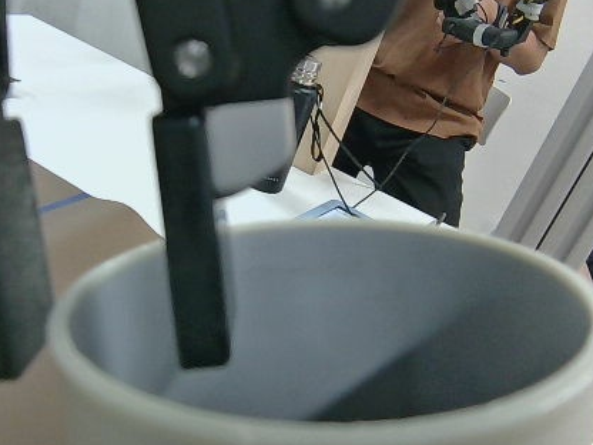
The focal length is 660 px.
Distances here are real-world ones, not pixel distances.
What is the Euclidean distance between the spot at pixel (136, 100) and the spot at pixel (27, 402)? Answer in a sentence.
The Euclidean distance from the spot at pixel (136, 100) to the spot at pixel (27, 402) measures 92.1 cm.
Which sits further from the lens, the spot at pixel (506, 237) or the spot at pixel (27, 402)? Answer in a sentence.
From the camera's viewpoint, the farther of the spot at pixel (27, 402) and the spot at pixel (506, 237) is the spot at pixel (506, 237).
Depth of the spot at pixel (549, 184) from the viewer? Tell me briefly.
The depth of the spot at pixel (549, 184) is 45.5 cm.
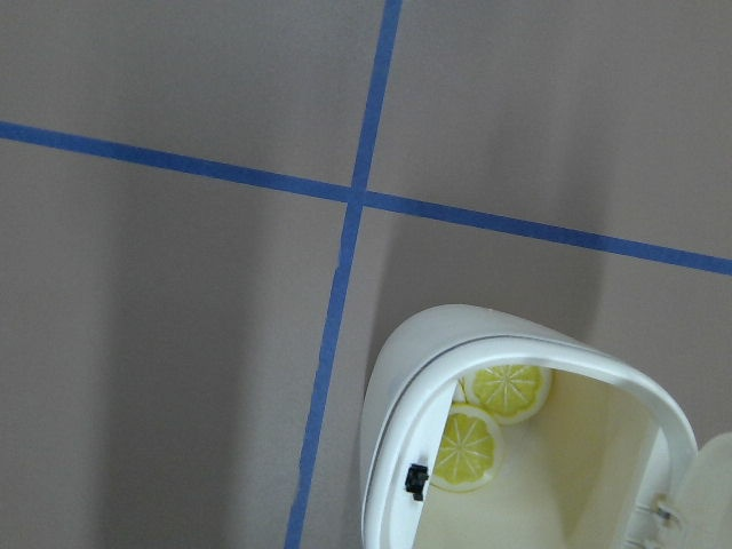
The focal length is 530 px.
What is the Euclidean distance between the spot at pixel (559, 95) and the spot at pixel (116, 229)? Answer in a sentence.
The Euclidean distance from the spot at pixel (559, 95) to the spot at pixel (116, 229) measures 28.9 cm.
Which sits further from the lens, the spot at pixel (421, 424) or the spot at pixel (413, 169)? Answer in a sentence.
From the camera's viewpoint, the farther of the spot at pixel (413, 169) and the spot at pixel (421, 424) is the spot at pixel (413, 169).
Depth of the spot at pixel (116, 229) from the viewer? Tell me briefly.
The depth of the spot at pixel (116, 229) is 32.7 cm.
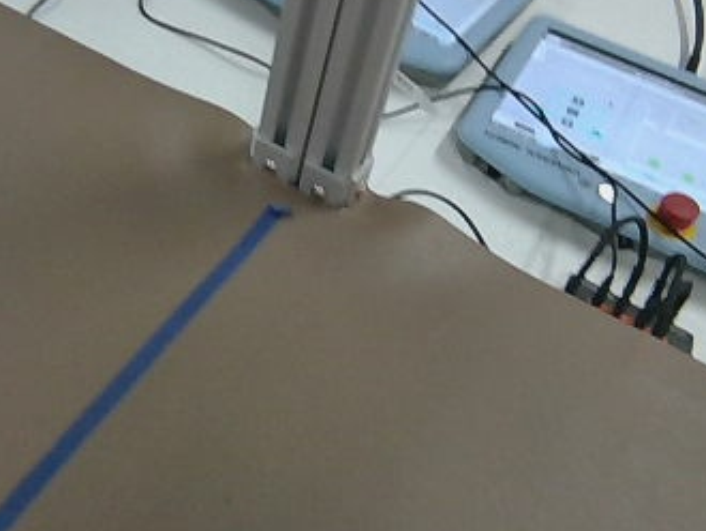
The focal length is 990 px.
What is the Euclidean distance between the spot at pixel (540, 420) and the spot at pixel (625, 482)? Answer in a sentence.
The Euclidean distance from the spot at pixel (540, 420) to the spot at pixel (625, 482) measures 4.9 cm.
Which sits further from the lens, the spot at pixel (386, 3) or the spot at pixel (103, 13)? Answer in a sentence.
From the camera's viewpoint, the farther of the spot at pixel (103, 13) and the spot at pixel (386, 3) is the spot at pixel (103, 13).
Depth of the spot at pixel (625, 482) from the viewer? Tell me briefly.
The depth of the spot at pixel (625, 482) is 49.3 cm.
